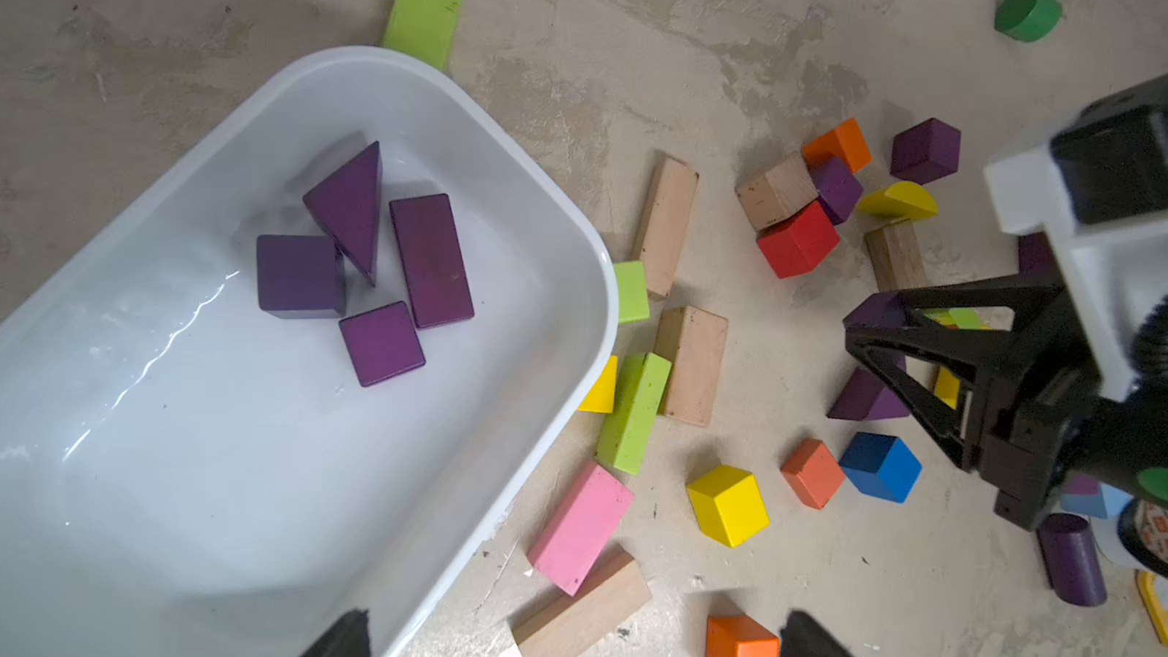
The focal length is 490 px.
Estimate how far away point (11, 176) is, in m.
0.200
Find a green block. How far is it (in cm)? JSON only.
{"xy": [623, 443], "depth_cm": 25.0}
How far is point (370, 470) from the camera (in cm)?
23.7
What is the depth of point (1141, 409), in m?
0.178
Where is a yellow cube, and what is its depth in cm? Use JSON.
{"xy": [730, 509], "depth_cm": 26.8}
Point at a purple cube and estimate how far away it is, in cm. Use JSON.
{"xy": [298, 261], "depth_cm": 20.3}
